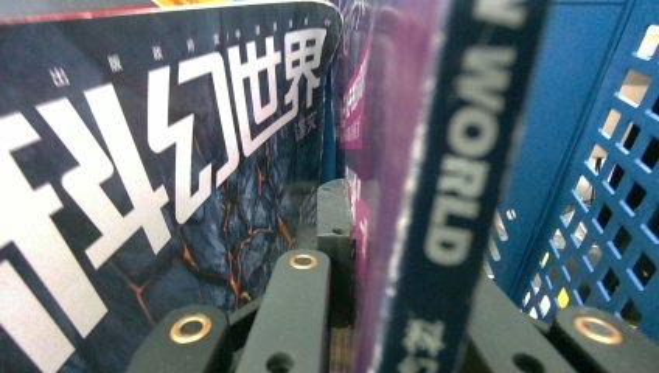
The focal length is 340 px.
(1) need distance pixel x=614, y=16 to pixel x=257, y=67
1) 0.172 meters
2) 0.291 meters
Solution: 1
(2) What is the distance between the camera and pixel x=557, y=34?
1) 0.081 meters
2) 0.018 meters
3) 0.038 meters
4) 0.171 meters
Solution: 4
(3) Estimate depth: pixel x=614, y=16.
1) 0.162 meters
2) 0.113 meters
Solution: 1
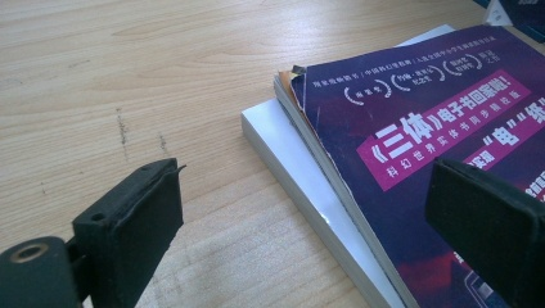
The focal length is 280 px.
(4) need distance pixel x=348, y=234 to pixel x=196, y=227
1) 0.458 meters
2) 0.248 meters
3) 0.135 meters
4) 0.073 meters
Solution: 4
(5) What is the distance between the camera and pixel x=348, y=234?
1) 0.524 meters
2) 0.197 meters
3) 0.321 meters
4) 0.121 meters
Solution: 4
(6) Estimate depth: pixel x=232, y=135.
1) 0.084 meters
2) 0.170 meters
Solution: 2
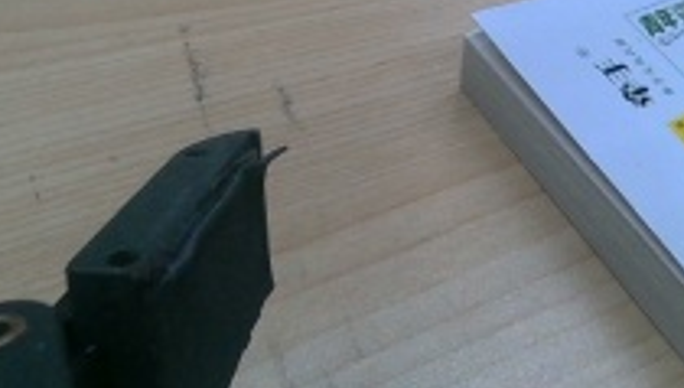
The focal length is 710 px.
(7) need distance pixel x=109, y=21 to pixel x=480, y=57
1) 0.110 meters
2) 0.064 meters
Solution: 1
(8) What is the distance between the camera and pixel x=480, y=57?
1) 0.244 meters
2) 0.346 meters
3) 0.490 meters
4) 0.173 meters
Solution: 4
(9) Estimate depth: pixel x=70, y=92.
1) 0.113 meters
2) 0.197 meters
3) 0.344 meters
Solution: 2
